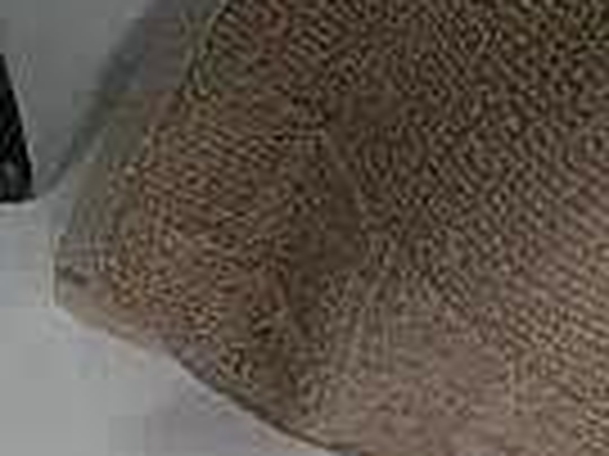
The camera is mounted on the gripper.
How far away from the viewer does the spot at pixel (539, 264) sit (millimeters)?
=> 150 millimeters
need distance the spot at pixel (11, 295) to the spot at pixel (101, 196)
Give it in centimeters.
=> 3.8 centimeters
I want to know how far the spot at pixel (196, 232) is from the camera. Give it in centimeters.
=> 18.3 centimeters
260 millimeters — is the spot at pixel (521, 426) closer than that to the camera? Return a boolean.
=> True
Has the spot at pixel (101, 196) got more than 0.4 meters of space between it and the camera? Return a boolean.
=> False
